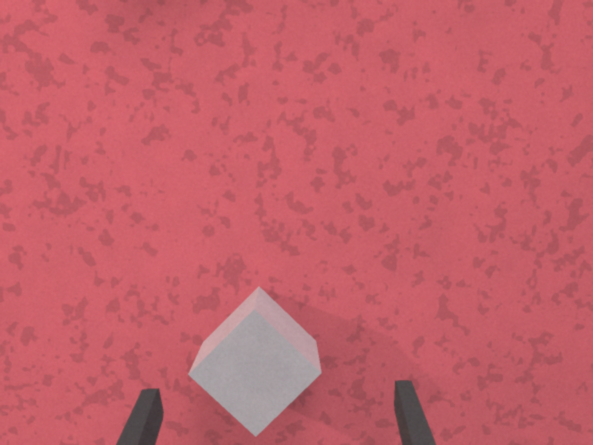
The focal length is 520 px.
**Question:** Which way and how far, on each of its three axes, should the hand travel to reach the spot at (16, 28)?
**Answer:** left by 11.2 centimeters / up by 9.3 centimeters / forward by 11.6 centimeters

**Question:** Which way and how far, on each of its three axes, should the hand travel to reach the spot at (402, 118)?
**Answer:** right by 5.2 centimeters / up by 5.7 centimeters / forward by 10.8 centimeters

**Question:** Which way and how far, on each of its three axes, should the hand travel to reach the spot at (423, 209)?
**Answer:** right by 6.2 centimeters / up by 1.8 centimeters / forward by 9.6 centimeters

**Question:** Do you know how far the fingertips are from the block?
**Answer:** 4.9 centimeters

